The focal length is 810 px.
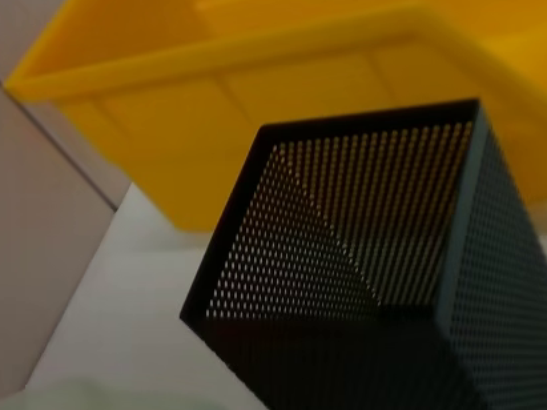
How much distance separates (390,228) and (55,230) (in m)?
0.211

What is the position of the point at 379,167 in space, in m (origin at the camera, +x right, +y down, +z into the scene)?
(0.033, -0.012, 0.248)

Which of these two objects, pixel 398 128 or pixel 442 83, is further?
pixel 442 83

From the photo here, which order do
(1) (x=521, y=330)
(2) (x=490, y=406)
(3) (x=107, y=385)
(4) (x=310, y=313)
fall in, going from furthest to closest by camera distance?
(3) (x=107, y=385) > (4) (x=310, y=313) > (1) (x=521, y=330) > (2) (x=490, y=406)

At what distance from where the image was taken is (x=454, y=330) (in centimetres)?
18.5

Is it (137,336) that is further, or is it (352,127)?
(137,336)

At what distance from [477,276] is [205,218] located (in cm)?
20.9

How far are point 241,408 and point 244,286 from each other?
0.350 ft

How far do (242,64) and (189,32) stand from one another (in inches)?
6.05

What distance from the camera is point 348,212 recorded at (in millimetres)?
272

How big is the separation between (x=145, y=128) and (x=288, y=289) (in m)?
0.117

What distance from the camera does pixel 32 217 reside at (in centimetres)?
40.7

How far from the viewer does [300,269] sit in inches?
10.36

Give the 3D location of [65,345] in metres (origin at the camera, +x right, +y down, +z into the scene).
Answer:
(-0.101, 0.068, 0.403)

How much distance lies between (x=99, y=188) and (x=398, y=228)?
0.226 m

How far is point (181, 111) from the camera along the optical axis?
32.3 cm

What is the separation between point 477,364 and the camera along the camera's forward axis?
0.197 meters

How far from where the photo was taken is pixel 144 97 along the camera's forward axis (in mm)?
321

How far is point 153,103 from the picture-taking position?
0.322 m

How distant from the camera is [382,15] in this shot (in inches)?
9.77

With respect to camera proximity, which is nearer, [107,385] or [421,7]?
[421,7]

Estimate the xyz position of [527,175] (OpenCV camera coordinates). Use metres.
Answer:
(0.093, -0.011, 0.296)

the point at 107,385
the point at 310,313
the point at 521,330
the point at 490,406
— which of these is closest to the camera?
the point at 490,406
